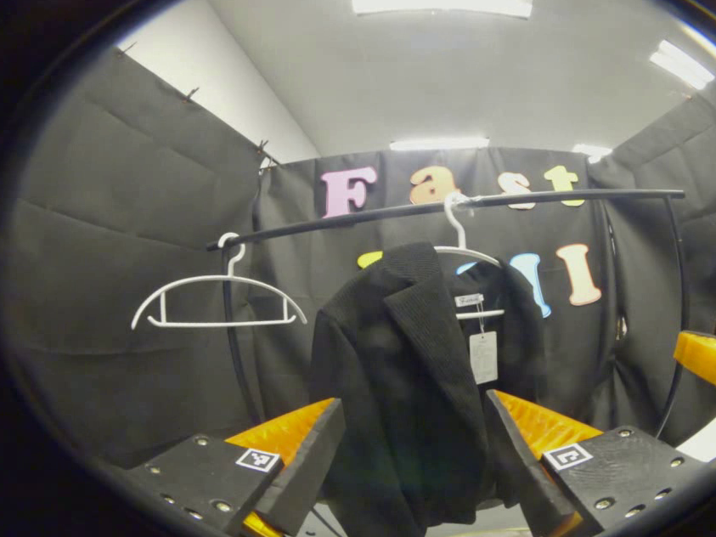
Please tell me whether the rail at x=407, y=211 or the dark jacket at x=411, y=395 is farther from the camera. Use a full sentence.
Comparing the dark jacket at x=411, y=395 and the rail at x=407, y=211, the more distant object is the rail.
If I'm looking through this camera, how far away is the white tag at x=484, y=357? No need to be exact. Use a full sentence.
From the viewpoint of this photo, the white tag at x=484, y=357 is 0.42 m away.
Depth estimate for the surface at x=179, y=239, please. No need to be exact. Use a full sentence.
The distance from the camera to the surface at x=179, y=239 is 0.89 m.
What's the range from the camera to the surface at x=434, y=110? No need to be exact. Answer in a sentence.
The camera's distance to the surface at x=434, y=110 comes out to 2.40 m.
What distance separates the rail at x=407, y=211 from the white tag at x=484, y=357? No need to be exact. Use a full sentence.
A string stretched from the rail at x=407, y=211 to the white tag at x=484, y=357 would measure 0.32 m.
